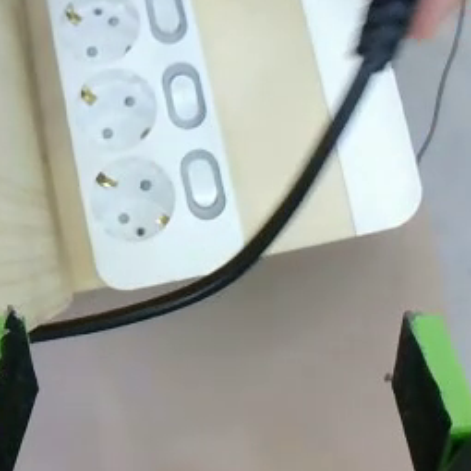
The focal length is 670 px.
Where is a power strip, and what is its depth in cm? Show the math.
Location: (137, 95)
Edge pixels: (68, 117), (211, 88)
Span in the image = √((211 − 68)² + (117 − 88)²) = 146 px
Physical span ≈ 6.7 cm
Depth = focal length × physical span / span in the image = 670 × 6.7 / 146 = 30.7 cm
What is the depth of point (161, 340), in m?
0.373
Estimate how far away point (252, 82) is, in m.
0.342
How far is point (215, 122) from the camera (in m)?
0.302
